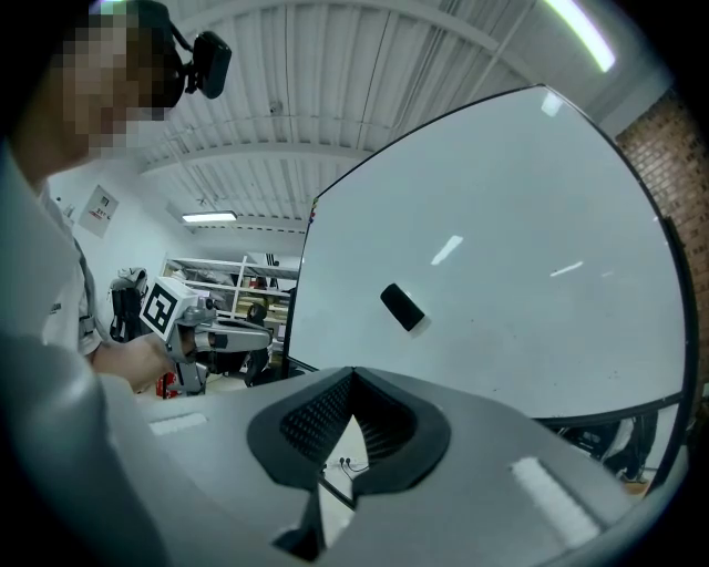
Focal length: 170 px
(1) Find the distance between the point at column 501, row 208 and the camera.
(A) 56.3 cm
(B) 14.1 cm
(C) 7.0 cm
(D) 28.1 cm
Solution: (D) 28.1 cm
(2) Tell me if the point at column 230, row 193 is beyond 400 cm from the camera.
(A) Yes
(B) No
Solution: (B) No
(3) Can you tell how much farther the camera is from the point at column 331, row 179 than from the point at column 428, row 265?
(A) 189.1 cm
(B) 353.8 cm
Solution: (A) 189.1 cm
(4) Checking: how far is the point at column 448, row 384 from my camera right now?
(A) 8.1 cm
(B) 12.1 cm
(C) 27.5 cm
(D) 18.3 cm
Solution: (C) 27.5 cm
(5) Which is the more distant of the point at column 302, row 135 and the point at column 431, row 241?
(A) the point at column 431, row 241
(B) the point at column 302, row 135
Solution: (B) the point at column 302, row 135
